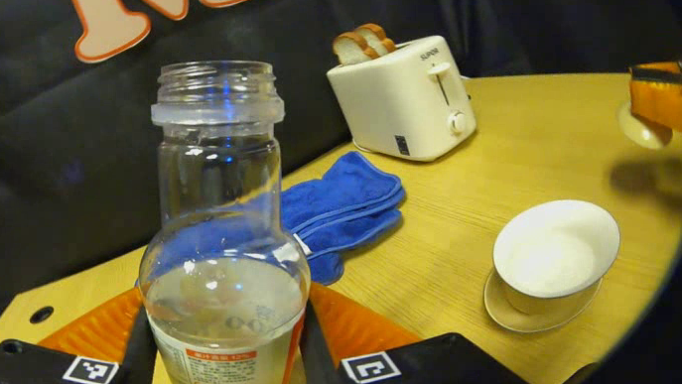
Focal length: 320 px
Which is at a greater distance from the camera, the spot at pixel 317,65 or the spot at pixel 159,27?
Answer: the spot at pixel 317,65
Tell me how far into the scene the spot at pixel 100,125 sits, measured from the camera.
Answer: 34.4 centimetres
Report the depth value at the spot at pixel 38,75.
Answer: 26.7 centimetres
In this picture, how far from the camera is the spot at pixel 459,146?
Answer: 43.1 centimetres
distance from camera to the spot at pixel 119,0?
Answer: 29.1 centimetres
